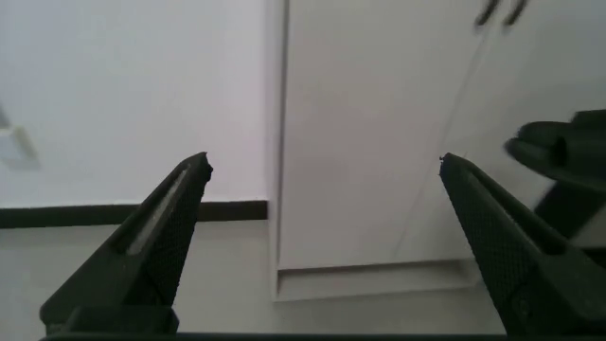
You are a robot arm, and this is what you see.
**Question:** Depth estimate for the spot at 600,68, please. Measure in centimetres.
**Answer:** 34.3

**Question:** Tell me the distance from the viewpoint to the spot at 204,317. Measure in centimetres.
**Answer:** 53.8

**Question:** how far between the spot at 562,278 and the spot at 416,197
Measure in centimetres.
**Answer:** 37.3

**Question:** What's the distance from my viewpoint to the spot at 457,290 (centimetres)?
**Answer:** 61.6

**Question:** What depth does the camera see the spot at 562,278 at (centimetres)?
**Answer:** 7.3

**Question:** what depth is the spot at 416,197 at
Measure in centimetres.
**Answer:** 43.3

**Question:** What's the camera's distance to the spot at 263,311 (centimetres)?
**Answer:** 55.5

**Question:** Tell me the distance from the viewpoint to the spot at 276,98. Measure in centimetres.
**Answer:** 30.9

